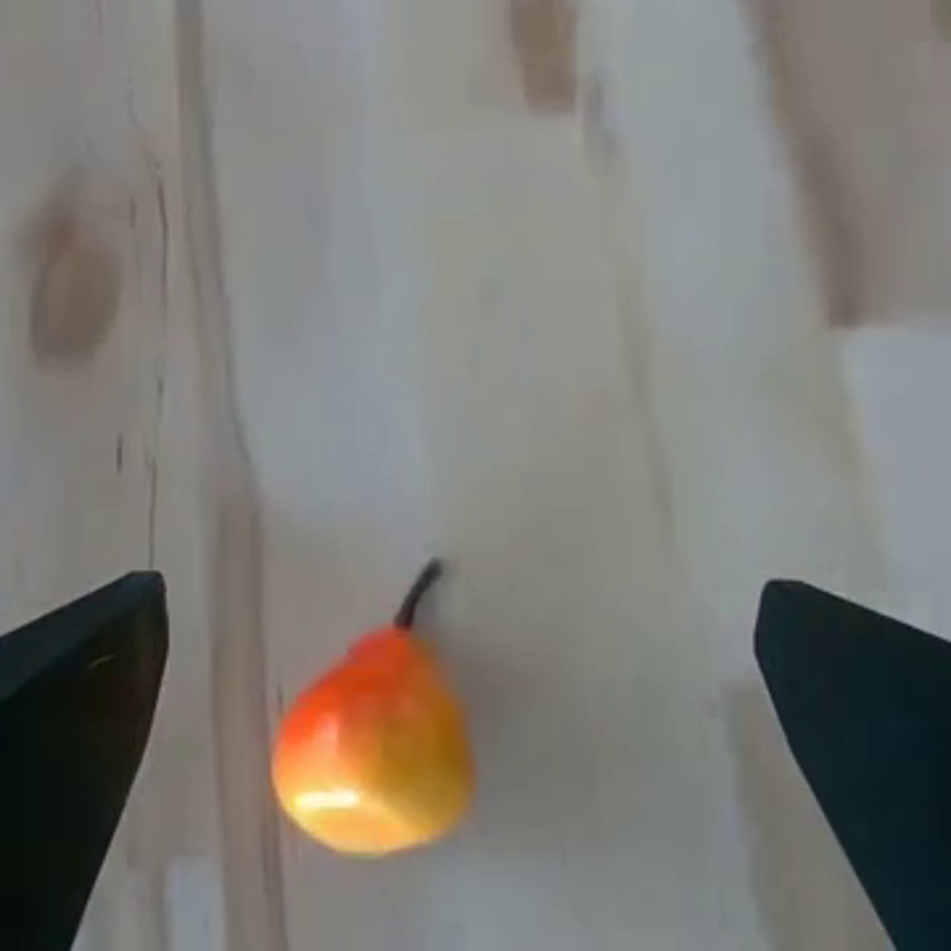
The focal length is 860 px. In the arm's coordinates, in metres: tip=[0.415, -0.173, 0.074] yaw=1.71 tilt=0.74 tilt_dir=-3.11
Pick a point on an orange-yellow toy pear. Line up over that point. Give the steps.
Orange-yellow toy pear: pixel (368, 748)
Going straight down, the gripper lands at: (431, 671)
Offset right in the picture ≈ -0.011 m
Offset up in the picture ≈ -0.013 m
Picture right, in the arm's axes = (cos(yaw), sin(yaw)) = (cos(1.71), sin(1.71)) = (-0.139, 0.990)
Picture up, in the arm's axes = (-sin(yaw), cos(yaw)) = (-0.990, -0.139)
Move = offset right × picture right + offset up × picture up = -0.011 × (-0.139, 0.990) + (-0.013) × (-0.990, -0.139) = (0.014, -0.009) m
New position = tip + move = (0.415, -0.173) + (0.014, -0.009) = (0.429, -0.182) m
Distance to move = √(0.014² + (-0.009)²) = 0.017 m
Lined up before the move (within 0.02 m)? 0.017 < 0.02, so yes
